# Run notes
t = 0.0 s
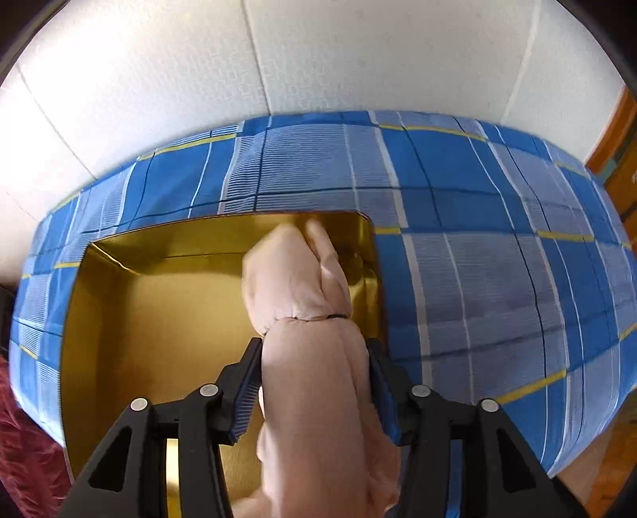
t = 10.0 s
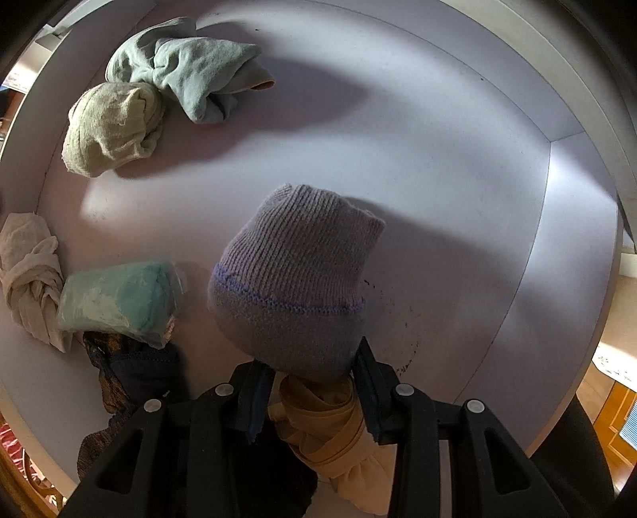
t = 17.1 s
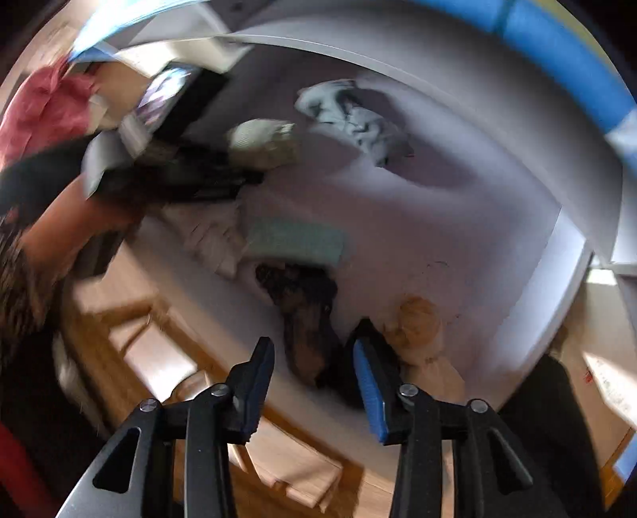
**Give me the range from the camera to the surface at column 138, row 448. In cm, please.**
4.4 centimetres.

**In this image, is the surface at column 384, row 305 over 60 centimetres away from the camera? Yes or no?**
No.

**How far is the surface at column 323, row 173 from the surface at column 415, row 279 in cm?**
15.6 centimetres.

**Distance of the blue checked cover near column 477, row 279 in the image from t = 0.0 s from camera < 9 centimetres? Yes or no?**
No.

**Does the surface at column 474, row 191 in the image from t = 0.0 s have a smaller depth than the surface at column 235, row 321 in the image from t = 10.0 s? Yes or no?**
No.

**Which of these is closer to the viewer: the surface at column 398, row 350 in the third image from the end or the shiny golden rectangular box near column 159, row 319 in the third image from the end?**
The surface at column 398, row 350 in the third image from the end.

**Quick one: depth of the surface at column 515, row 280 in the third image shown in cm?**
21.4 centimetres.

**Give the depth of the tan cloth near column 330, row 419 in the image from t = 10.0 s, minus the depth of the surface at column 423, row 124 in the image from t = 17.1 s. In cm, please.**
-14.4 centimetres.

